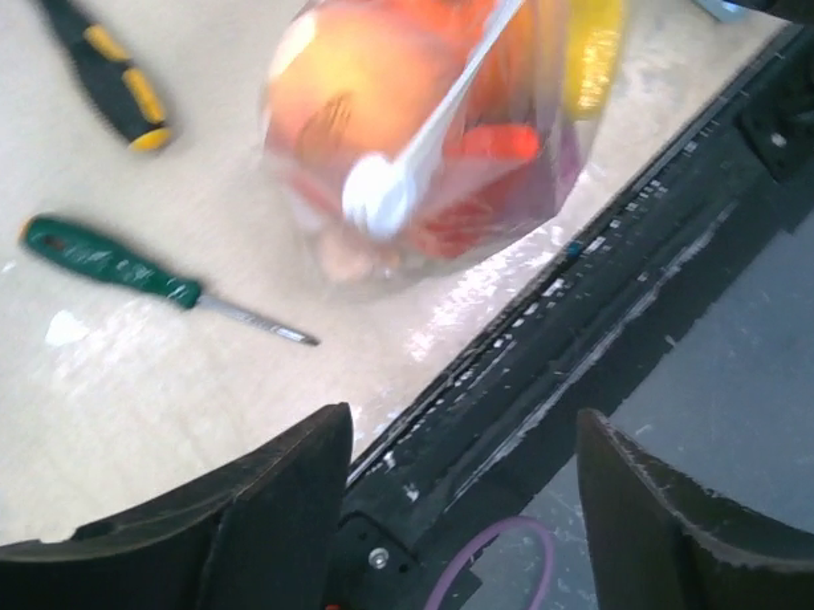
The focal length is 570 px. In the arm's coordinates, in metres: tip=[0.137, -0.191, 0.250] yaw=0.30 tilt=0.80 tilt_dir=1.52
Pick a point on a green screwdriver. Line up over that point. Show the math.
Green screwdriver: pixel (64, 242)
Going straight down, the gripper lands at: (353, 321)
Offset right in the image ≈ -0.149 m
Offset up in the image ≈ 0.048 m
Image right, in the arm's axes = (cos(yaw), sin(yaw)) = (cos(0.30), sin(0.30)) = (0.955, 0.296)
Image up, in the arm's axes = (-sin(yaw), cos(yaw)) = (-0.296, 0.955)
Move = offset right × image right + offset up × image up = -0.149 × (0.955, 0.296) + 0.048 × (-0.296, 0.955) = (-0.157, 0.002) m
New position = tip + move = (0.137, -0.191) + (-0.157, 0.002) = (-0.020, -0.189) m
Distance to move = √((-0.157)² + 0.002²) = 0.157 m
Lined up already (within 0.02 m)? 0.157 ≥ 0.02, so no
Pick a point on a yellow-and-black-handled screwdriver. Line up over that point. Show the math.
Yellow-and-black-handled screwdriver: pixel (118, 86)
Going straight down, the gripper lands at: (353, 321)
Offset right in the image ≈ -0.121 m
Offset up in the image ≈ 0.127 m
Image right, in the arm's axes = (cos(yaw), sin(yaw)) = (cos(0.30), sin(0.30)) = (0.955, 0.296)
Image up, in the arm's axes = (-sin(yaw), cos(yaw)) = (-0.296, 0.955)
Move = offset right × image right + offset up × image up = -0.121 × (0.955, 0.296) + 0.127 × (-0.296, 0.955) = (-0.153, 0.085) m
New position = tip + move = (0.137, -0.191) + (-0.153, 0.085) = (-0.016, -0.106) m
Distance to move = √((-0.153)² + 0.085²) = 0.175 m
Lined up already (within 0.02 m)? 0.175 ≥ 0.02, so no
